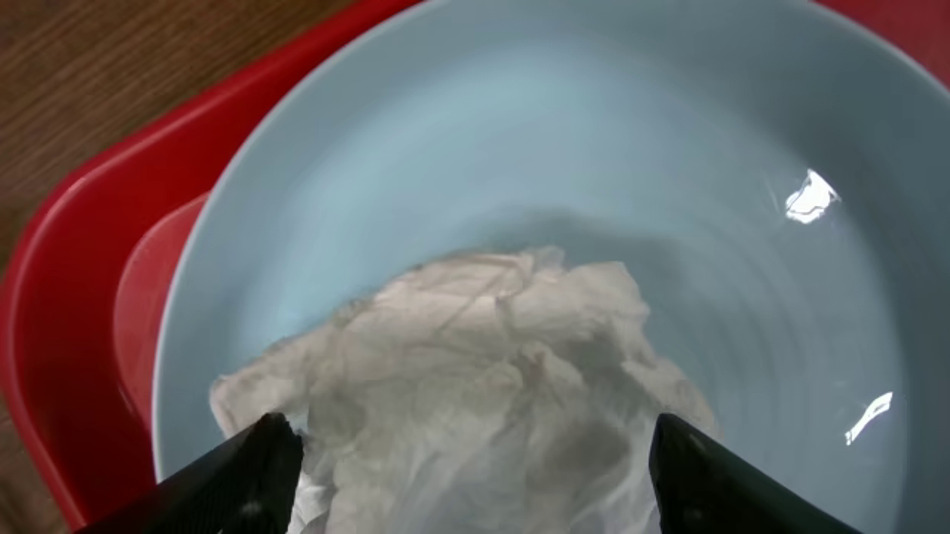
### gripper has to go right for the red tray at [91, 269]?
A) No
B) Yes
A

### How far above or below the gripper's pointing line is the red tray at [91, 269] in the wrist camera image?
A) 2.1 centimeters down
B) 2.1 centimeters up
B

### Project the fingertip-to-red tray at [91, 269] vector onto the approach axis: how long is it?
A) 28.4 centimeters
B) 3.4 centimeters
C) 14.0 centimeters
D) 6.9 centimeters
B

